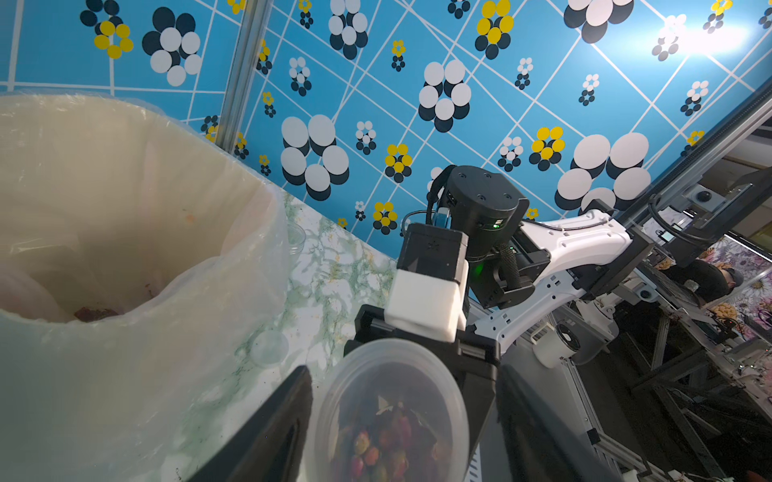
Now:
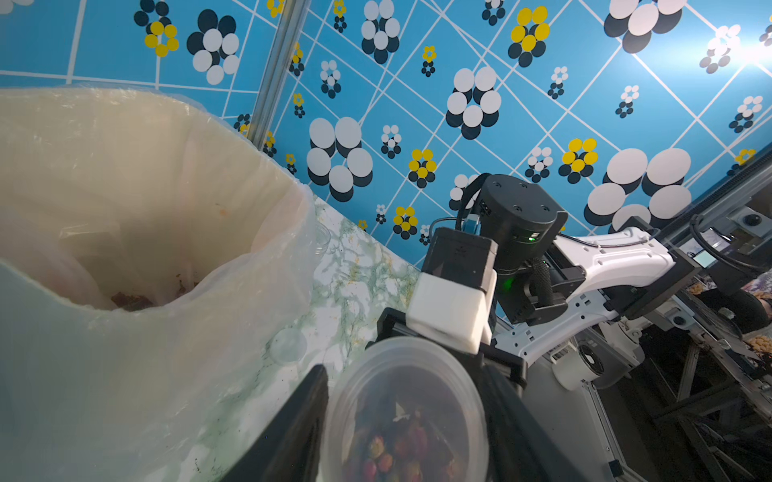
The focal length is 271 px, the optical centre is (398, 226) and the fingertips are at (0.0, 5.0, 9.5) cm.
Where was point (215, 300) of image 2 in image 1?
[180, 305]
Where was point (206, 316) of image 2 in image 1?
[171, 322]
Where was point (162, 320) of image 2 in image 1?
[123, 328]
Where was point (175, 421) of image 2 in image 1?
[146, 429]
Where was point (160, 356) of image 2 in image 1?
[124, 364]
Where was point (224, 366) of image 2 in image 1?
[195, 370]
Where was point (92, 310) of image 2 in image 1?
[45, 323]
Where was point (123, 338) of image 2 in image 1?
[82, 349]
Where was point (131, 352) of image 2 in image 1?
[92, 363]
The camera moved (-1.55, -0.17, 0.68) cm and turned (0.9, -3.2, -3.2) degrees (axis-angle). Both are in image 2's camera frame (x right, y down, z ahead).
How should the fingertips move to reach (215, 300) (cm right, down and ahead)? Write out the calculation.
Same point in image 1: (180, 305)
Lens distortion: small
Corrected for the turn = (180, 305) rotated by (-0.9, 3.2, 3.2) degrees = (199, 295)
Parallax in x = 199 − 215 = -16 px
Pixels from centre = 199 − 398 = -199 px
Depth = (focal length × move right − pixels from centre × move ahead) ÷ parallax = (271 × (-1.55) − (-199) × 0.68) ÷ (-16) = (-420.05 − (-135.32)) ÷ (-16) = -284.73 ÷ (-16) = 17.8 cm
Right of the camera ≈ -12.1 cm
Down from the camera ≈ 4.6 cm
From the fingertips = (right, down, depth) − fingertips = (-12.1, 4.6, 17.8) − (0.0, 5.0, 9.5) = (-12.1, -0.4, 8.3) cm
Would the fingertips close on that exact spot? no
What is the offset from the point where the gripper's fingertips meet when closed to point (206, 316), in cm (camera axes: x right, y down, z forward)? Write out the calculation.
Same point in image 1: (171, 322)
Lens distortion: small
Corrected for the turn = (171, 322) rotated by (-0.9, 3.2, 3.2) degrees = (190, 311)
Parallax in x = 190 − 206 = -16 px
Pixels from centre = 190 − 398 = -208 px
Depth = (focal length × move right − pixels from centre × move ahead) ÷ parallax = (271 × (-1.55) − (-208) × 0.68) ÷ (-16) = (-420.05 − (-141.44)) ÷ (-16) = -278.61 ÷ (-16) = 17.4 cm
Right of the camera ≈ -12.5 cm
Down from the camera ≈ 5.4 cm
From the fingertips = (right, down, depth) − fingertips = (-12.5, 5.4, 17.4) − (0.0, 5.0, 9.5) = (-12.5, 0.4, 7.9) cm
Would the fingertips close on that exact spot? no
